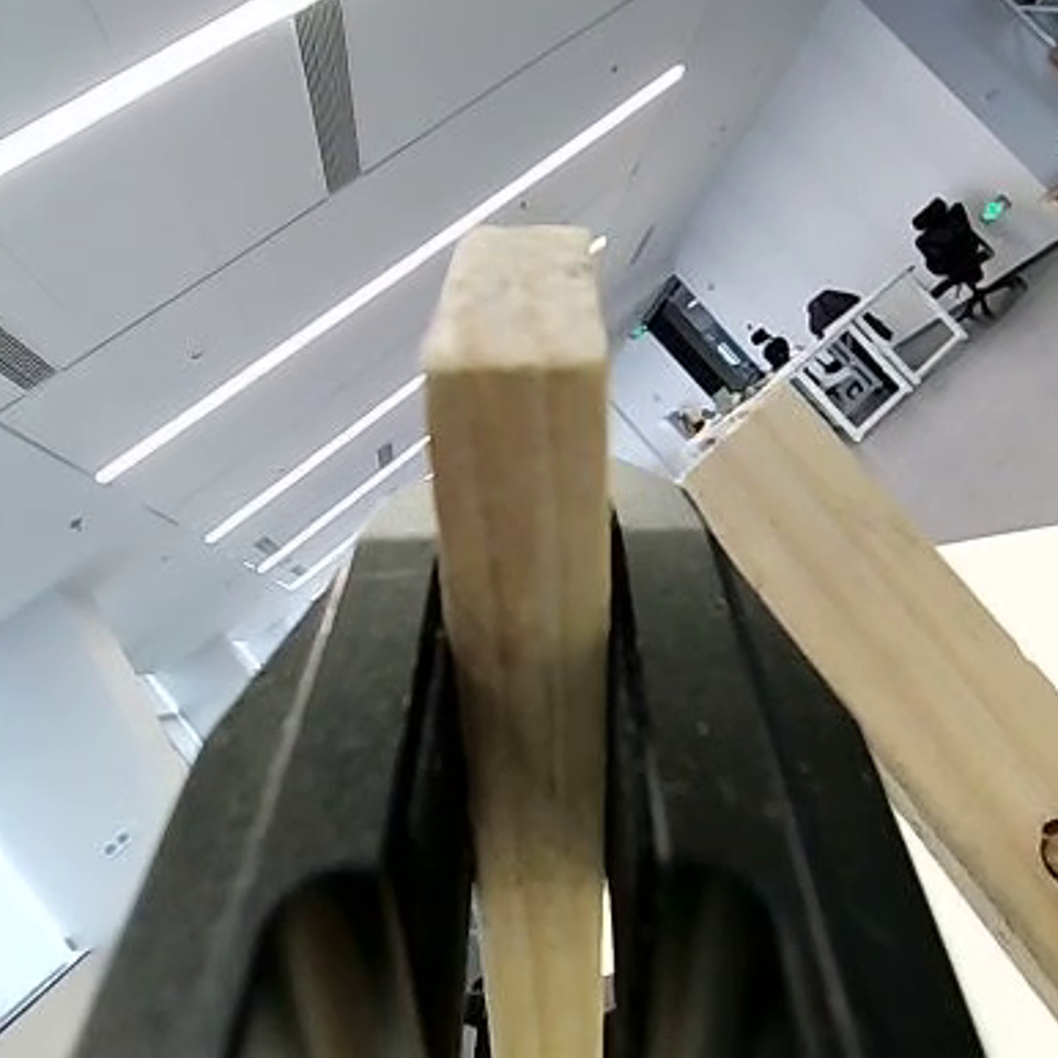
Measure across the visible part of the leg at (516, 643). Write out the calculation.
True span ~ 1.3 cm
Edges: (450, 646), (606, 639)
Span in pixels = sqrt((606 - 450)**2 + (646 - 639)**2) = 156 px
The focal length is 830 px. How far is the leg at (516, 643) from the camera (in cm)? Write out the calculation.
Depth = focal length * true span / span in pixels = 830 * 1.3 / 156 = 6.9 cm
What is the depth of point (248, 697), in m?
0.06
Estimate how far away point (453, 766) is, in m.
0.07
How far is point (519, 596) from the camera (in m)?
0.07
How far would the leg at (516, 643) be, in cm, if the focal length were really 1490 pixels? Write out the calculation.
Depth = focal length * true span / span in pixels = 1490 * 1.3 / 156 = 12.4 cm
